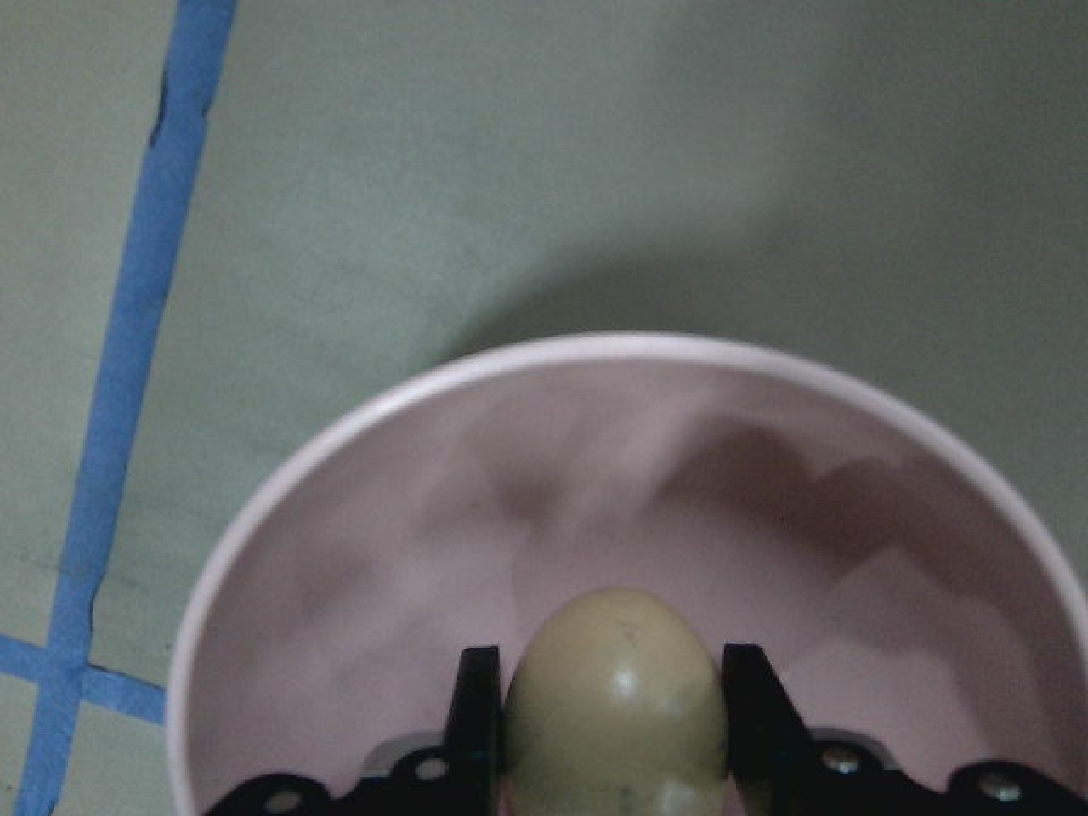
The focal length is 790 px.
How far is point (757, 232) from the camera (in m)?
0.143
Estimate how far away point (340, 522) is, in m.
0.132
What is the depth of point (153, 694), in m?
0.179
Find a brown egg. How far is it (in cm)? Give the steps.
Position in the image: (617, 697)
Endpoints: (507, 702), (723, 702)
Span in pixels = 723 - 507 = 216 px
Real span: about 3.9 cm
Depth = focal length * real span / span in pixels = 790 * 3.9 / 216 = 14.3 cm
